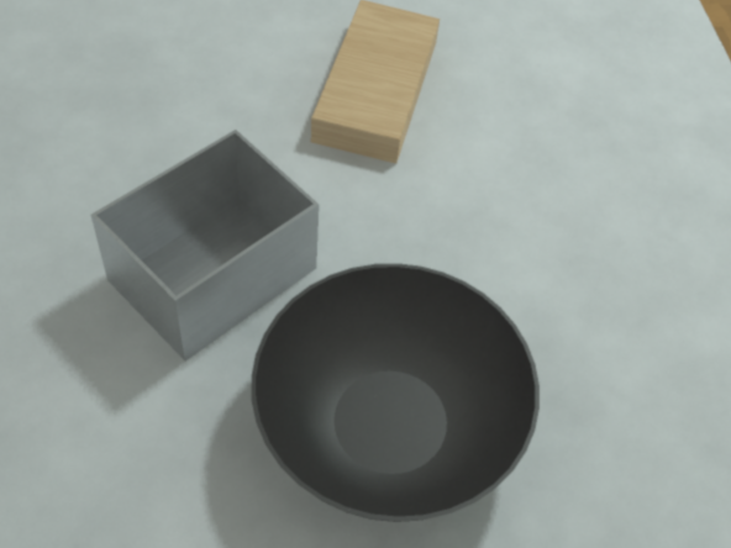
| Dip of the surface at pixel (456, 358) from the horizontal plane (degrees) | 43 |
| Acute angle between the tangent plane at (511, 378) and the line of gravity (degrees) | 29 |
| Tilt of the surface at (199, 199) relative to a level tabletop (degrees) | 90 |
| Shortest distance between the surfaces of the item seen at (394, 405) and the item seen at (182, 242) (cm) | 3.9 |
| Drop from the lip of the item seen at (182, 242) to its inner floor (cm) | 7.9 |
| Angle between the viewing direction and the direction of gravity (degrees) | 34 |
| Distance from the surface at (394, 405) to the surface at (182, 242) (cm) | 21.4 |
